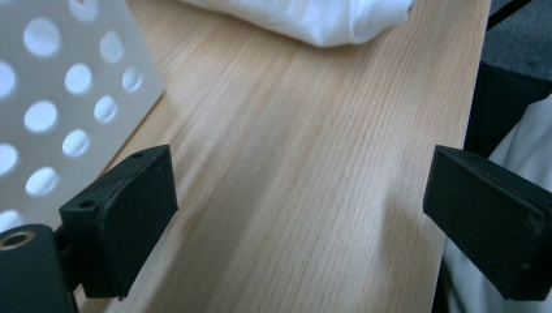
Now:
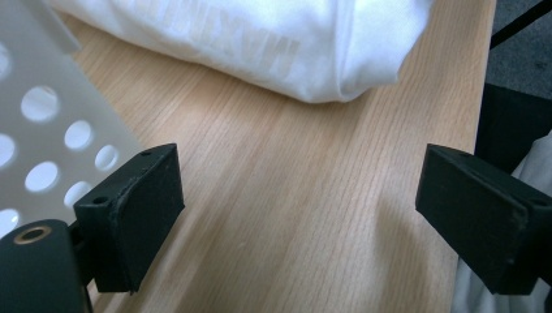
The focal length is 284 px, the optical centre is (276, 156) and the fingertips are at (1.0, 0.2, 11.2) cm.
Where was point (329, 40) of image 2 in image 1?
out of view
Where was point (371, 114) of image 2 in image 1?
[378, 62]
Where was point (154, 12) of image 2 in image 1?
out of view
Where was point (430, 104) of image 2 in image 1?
[433, 56]
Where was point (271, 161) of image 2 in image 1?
[284, 97]
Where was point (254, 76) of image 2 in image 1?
[270, 18]
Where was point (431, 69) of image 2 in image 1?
[435, 26]
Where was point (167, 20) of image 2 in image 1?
out of view
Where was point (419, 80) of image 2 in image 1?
[424, 34]
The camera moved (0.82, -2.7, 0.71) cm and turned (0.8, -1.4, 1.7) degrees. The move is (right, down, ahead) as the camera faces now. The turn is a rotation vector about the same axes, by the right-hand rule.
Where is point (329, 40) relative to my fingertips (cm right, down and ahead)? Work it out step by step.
In image 1: out of view, so can't triangulate
Depth ≈ 10.5 cm
Right of the camera = (x − centre x) × depth ÷ focal length = (329 − 276) × 10.5 ÷ 284 = 2.0 cm
Down from the camera = (y − centre y) × depth ÷ focal length = (40 − 156) × 10.5 ÷ 284 = -4.3 cm
Offset = (right, down, depth) − fingertips = (2.0, -4.3, 10.5) − (1.0, 0.2, 11.2) = (1.0, -4.5, -0.7) cm
Would closing now pinch that exact spot? no
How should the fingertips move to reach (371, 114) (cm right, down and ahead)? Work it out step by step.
In image 1: (378, 62)
Lens distortion: small
Corrected for the turn = (378, 62) rotated by (-0.8, 1.4, -1.7) degrees = (383, 62)
Disparity in y = 62 − 114 = -52 px
Pixels from centre = 62 − 156 = -94 px
Depth = (focal length × move down − pixels from centre × move ahead) ÷ disparity = (284 × (-2.7) − (-94) × 0.71) ÷ (-52) = (-766.8 − (-66.74)) ÷ (-52) = -700.06 ÷ (-52) = 13.5 cm
Right of the camera = (x − centre x) × depth ÷ focal length = (371 − 276) × 13.5 ÷ 284 = 4.5 cm
Down from the camera = (y − centre y) × depth ÷ focal length = (114 − 156) × 13.5 ÷ 284 = -2.0 cm
Offset = (right, down, depth) − fingertips = (4.5, -2.0, 13.5) − (1.0, 0.2, 11.2) = (3.5, -2.2, 2.3) cm
Would closing now pinch that exact spot? no
